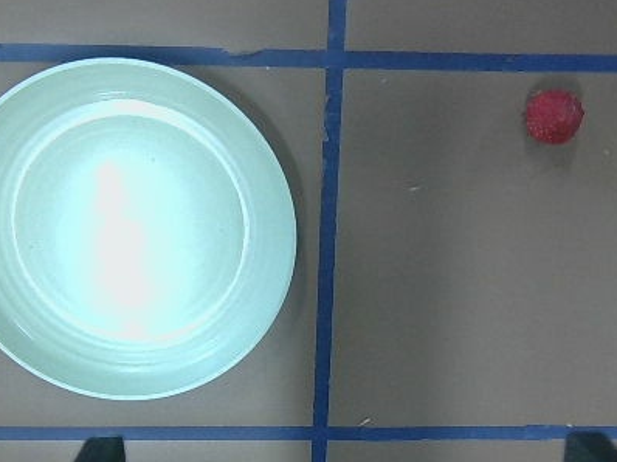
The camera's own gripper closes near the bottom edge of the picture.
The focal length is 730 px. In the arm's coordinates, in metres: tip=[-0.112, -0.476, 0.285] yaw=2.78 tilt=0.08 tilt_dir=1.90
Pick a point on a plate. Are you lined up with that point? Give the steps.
Plate: pixel (121, 222)
Going straight down, the gripper lands at: (296, 213)
Offset right in the picture ≈ -0.103 m
Offset up in the picture ≈ -0.002 m
Picture right, in the arm's axes = (cos(yaw), sin(yaw)) = (cos(2.78), sin(2.78)) = (-0.935, 0.354)
Picture up, in the arm's axes = (-sin(yaw), cos(yaw)) = (-0.354, -0.935)
Move = offset right × picture right + offset up × picture up = -0.103 × (-0.935, 0.354) + (-0.002) × (-0.354, -0.935) = (0.097, -0.035) m
New position = tip + move = (-0.112, -0.476) + (0.097, -0.035) = (-0.015, -0.511) m
Distance to move = √(0.097² + (-0.035)²) = 0.103 m
Lined up (within 0.02 m)? 0.103 ≥ 0.02, so no
